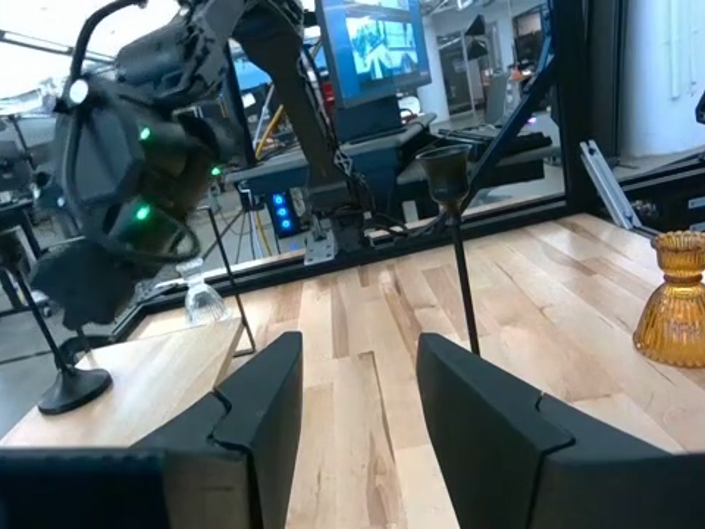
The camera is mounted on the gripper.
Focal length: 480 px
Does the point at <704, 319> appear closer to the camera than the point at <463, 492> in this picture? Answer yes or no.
No
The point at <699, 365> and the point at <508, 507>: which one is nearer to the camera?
The point at <508, 507> is closer to the camera.
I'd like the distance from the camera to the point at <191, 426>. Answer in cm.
6.2 centimeters or so.
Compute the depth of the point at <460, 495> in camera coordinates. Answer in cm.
Estimated at 8.4 centimeters.
